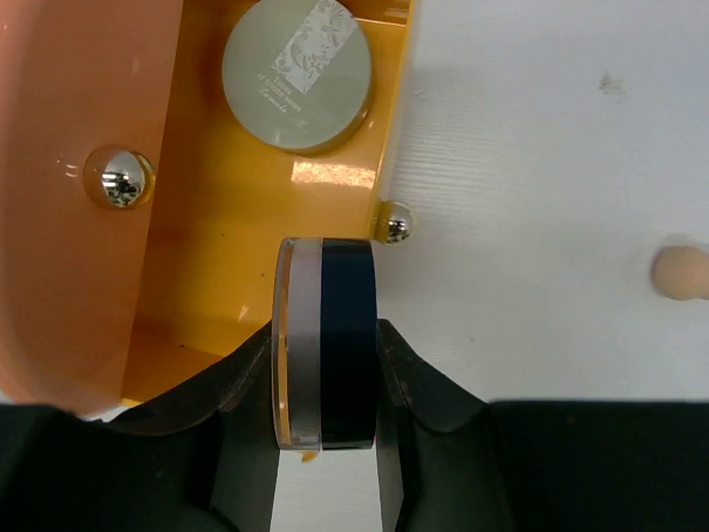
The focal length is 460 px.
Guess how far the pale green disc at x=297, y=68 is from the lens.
8.8 in
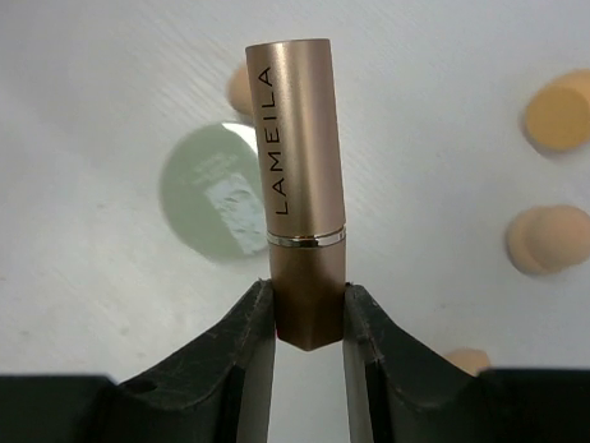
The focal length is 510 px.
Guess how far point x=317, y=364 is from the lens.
11.8 in
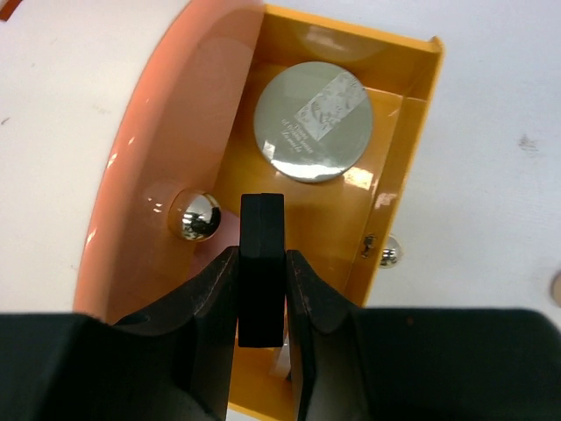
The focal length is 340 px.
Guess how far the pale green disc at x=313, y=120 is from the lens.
8.5 in
